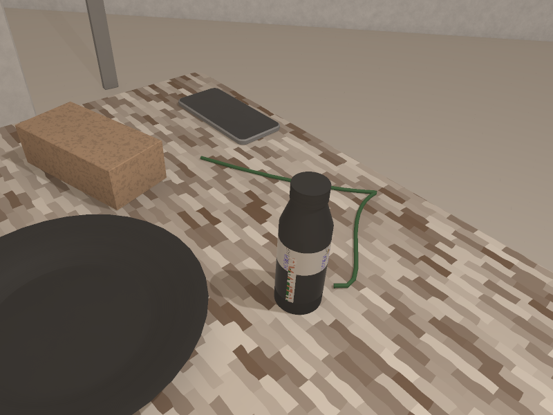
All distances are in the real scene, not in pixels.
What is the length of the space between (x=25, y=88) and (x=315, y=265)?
172.2 centimetres

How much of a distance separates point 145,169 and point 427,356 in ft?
1.116

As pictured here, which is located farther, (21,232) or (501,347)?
(21,232)

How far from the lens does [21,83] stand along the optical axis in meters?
1.692

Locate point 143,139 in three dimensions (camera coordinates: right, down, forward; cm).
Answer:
(-14.8, -7.6, 51.5)

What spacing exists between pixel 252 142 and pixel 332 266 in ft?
0.789

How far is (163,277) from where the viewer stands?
1.358ft

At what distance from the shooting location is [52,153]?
0.510m

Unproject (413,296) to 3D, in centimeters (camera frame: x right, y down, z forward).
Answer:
(12.6, 8.1, 42.4)

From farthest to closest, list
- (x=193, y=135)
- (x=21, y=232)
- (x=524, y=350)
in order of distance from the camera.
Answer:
1. (x=193, y=135)
2. (x=21, y=232)
3. (x=524, y=350)

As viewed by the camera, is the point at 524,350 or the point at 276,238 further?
the point at 276,238

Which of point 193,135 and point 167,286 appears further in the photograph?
point 193,135

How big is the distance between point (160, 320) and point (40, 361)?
9.2cm

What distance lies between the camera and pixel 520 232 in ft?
6.206

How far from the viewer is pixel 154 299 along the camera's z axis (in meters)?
0.401

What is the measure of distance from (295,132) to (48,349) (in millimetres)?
411

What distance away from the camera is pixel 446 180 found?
2155 mm

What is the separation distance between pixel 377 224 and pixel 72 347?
316 mm

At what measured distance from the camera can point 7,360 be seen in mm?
351

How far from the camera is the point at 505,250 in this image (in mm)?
478

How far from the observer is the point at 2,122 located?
1.715 metres

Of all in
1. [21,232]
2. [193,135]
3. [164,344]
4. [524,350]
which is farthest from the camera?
[193,135]

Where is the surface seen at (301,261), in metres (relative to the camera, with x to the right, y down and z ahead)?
(0.020, 0.042, 0.361)
